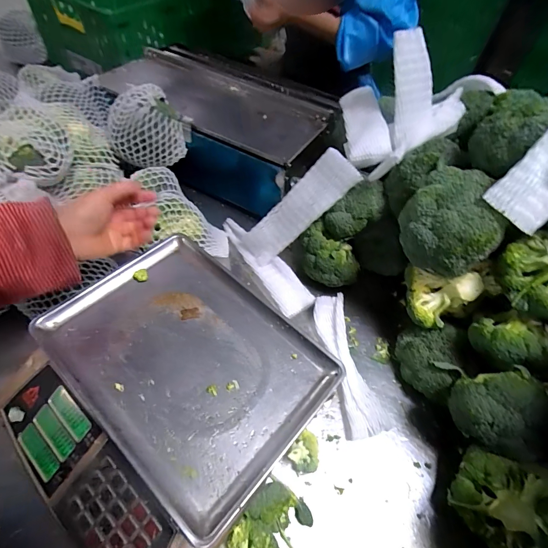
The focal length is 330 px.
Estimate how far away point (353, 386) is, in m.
0.531
